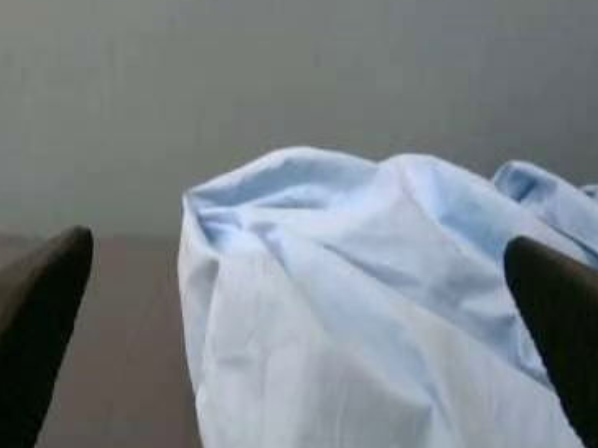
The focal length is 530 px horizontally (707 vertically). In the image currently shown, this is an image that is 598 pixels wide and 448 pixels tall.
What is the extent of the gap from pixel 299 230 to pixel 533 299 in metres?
0.31

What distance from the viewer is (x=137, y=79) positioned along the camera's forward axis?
737mm

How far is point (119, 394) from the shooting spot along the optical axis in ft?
1.38

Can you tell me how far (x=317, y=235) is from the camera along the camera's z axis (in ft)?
1.40

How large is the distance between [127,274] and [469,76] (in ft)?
1.62

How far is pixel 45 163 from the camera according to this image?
75.9 centimetres

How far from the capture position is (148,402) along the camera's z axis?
0.41 meters

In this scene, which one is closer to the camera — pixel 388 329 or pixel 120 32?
pixel 388 329

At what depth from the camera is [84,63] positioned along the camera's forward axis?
0.73m

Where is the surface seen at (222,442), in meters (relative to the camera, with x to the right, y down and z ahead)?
(-0.049, 0.104, 0.330)

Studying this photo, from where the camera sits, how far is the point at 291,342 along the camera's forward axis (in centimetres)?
34.5

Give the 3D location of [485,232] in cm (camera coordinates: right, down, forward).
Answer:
(15.2, 0.6, 45.2)

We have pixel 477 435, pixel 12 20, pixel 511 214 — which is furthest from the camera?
pixel 12 20

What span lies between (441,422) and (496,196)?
18.8 centimetres

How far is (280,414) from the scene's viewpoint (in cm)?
32.8

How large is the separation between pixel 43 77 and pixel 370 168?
1.662ft

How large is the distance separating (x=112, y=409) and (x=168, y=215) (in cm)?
39.8

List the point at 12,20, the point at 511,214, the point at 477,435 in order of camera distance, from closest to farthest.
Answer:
the point at 477,435 < the point at 511,214 < the point at 12,20

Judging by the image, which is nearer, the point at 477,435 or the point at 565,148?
the point at 477,435

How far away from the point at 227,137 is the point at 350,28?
201 mm

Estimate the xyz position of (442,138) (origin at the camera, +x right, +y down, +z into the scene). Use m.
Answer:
(0.199, -0.089, 0.771)

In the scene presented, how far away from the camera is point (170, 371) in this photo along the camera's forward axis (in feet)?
1.47

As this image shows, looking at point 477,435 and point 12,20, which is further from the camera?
point 12,20
